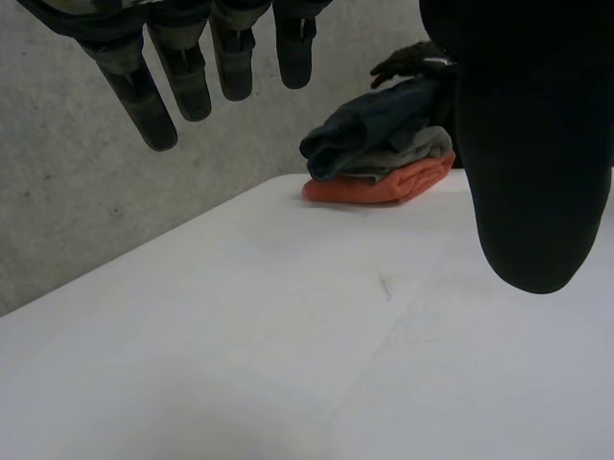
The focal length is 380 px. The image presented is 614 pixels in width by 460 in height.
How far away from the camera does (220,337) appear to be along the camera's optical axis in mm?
385

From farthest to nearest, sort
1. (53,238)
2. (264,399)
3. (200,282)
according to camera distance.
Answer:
(53,238) > (200,282) > (264,399)

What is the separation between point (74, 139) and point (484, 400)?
67.1 centimetres

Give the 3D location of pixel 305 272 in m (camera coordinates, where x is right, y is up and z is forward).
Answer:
(-0.003, -0.049, 0.473)

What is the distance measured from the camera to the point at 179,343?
0.39 m

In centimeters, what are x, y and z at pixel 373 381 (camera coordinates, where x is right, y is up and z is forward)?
(5.2, -11.7, 29.4)

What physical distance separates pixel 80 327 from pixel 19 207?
0.772 feet

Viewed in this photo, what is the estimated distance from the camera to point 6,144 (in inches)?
21.30

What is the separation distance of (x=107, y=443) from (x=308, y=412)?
0.520ft

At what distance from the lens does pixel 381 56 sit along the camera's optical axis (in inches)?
54.74

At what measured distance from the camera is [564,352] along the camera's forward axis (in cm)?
28.3

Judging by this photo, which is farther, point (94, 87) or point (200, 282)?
point (94, 87)

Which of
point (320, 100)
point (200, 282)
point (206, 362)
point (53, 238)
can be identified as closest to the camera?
point (206, 362)

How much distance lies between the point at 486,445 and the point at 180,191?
0.70 meters

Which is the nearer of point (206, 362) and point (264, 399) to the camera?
point (264, 399)

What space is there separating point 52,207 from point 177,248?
202mm

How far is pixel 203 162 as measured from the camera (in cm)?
81.7

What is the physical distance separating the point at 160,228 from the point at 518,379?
66.3cm

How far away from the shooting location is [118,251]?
68.5cm

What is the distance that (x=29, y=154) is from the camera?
1.851 ft

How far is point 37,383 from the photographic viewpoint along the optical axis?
376 mm

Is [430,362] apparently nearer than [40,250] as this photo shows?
Yes

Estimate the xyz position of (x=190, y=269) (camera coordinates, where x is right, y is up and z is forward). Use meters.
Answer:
(-0.172, -0.054, 0.552)
